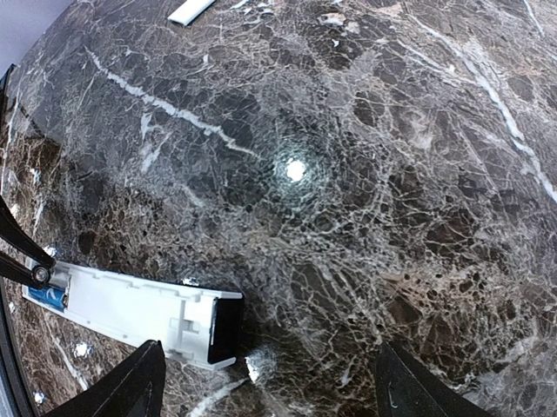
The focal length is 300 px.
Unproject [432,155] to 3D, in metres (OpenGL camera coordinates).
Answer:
(0.068, 0.022, -0.111)

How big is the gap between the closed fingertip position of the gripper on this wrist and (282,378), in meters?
0.020

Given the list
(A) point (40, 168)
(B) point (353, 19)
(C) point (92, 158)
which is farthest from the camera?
(A) point (40, 168)

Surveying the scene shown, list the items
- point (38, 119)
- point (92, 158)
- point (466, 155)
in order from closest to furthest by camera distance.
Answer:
point (466, 155)
point (92, 158)
point (38, 119)

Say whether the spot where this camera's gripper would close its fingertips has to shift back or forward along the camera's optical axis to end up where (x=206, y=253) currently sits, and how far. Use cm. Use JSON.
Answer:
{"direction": "forward", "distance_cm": 3.8}

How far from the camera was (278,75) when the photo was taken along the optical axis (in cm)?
14.7

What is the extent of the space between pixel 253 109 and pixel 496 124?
0.118m

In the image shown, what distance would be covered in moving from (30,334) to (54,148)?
154 millimetres

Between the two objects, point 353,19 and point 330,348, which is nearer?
point 330,348

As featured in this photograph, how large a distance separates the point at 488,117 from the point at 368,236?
8.0 centimetres

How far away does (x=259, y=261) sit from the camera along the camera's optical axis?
0.122 m

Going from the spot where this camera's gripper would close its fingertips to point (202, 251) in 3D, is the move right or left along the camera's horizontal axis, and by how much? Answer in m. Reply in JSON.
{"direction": "left", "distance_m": 0.031}

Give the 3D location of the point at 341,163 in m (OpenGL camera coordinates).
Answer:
(0.030, 0.019, -0.123)

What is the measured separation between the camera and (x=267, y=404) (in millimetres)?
104

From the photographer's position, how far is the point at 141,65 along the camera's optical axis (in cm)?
19.4

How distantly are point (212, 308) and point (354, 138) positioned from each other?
90mm

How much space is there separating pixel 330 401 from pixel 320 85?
141 millimetres

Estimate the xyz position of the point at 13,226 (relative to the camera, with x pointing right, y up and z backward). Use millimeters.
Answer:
(-126, -8, -109)

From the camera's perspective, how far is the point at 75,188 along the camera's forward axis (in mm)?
178

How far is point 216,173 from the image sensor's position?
0.464 ft

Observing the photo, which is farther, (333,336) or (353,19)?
(353,19)

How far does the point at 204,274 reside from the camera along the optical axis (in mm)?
129

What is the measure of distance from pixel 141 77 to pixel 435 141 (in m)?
0.193

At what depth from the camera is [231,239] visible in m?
0.129

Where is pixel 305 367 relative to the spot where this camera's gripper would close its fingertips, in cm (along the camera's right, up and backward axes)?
(1.3, -1.0, -1.1)

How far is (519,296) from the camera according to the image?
3.31 inches
